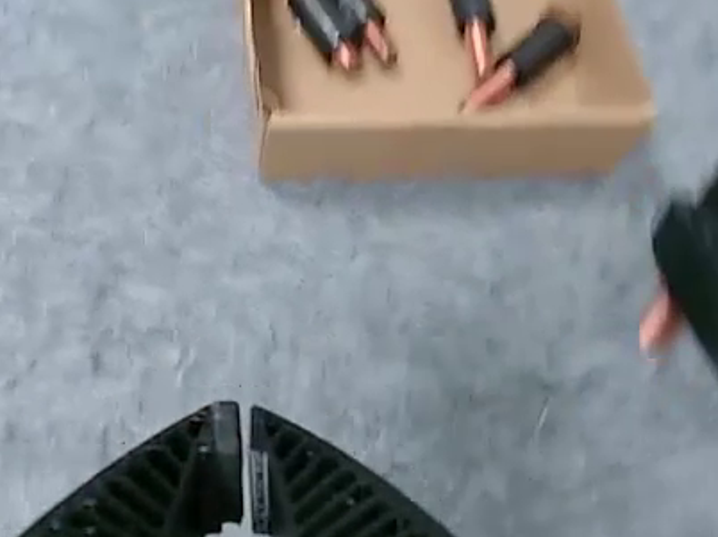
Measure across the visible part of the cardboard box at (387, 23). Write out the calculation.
Real span ≈ 15.4 cm
Endpoints: (247, 28), (620, 16)
Apparent span = √((620 − 247)² + (28 − 16)²) = 373 px
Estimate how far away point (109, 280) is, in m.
0.305
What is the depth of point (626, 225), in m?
0.323
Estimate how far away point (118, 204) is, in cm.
31.9
